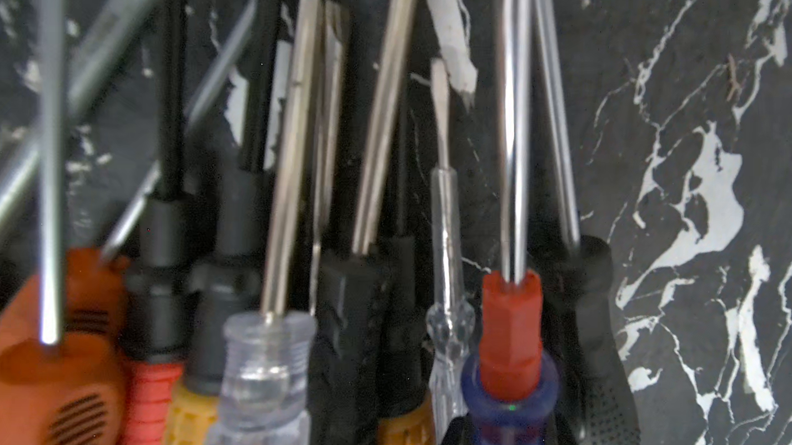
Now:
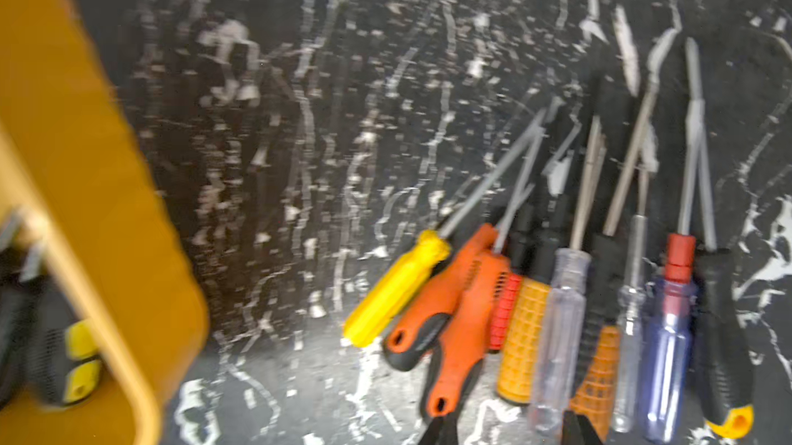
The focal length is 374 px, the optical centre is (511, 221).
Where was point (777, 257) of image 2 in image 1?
[688, 229]
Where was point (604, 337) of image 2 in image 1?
[387, 442]
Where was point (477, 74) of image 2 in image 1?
out of view
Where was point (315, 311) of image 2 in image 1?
out of view
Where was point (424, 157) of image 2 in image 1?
out of view
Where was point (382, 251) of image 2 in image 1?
out of view
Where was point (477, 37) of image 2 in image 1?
out of view
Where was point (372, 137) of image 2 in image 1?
out of view
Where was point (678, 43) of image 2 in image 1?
out of view
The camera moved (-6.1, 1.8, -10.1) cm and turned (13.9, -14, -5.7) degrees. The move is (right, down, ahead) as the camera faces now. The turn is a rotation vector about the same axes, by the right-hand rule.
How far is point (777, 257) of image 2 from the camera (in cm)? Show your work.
Match in image 1: (688, 229)
Lens distortion: small
Corrected for the turn = (688, 229) rotated by (-13.9, 14, 5.7) degrees = (823, 359)
Disparity in y = 359 - 257 = 102 px
Pixels from centre = 359 - 221 = 138 px
Depth = (focal length * move down - pixels from centre * move ahead) / disparity = (374 * 1.8 - 138 * (-10.1)) / 102 = (673.2 - (-1393.8)) / 102 = 2067 / 102 = 20.3 cm
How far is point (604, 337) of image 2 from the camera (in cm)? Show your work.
Match in image 1: (387, 442)
Lens distortion: small, but non-square pixels can throw off triangulation
Depth ≈ 18.5 cm
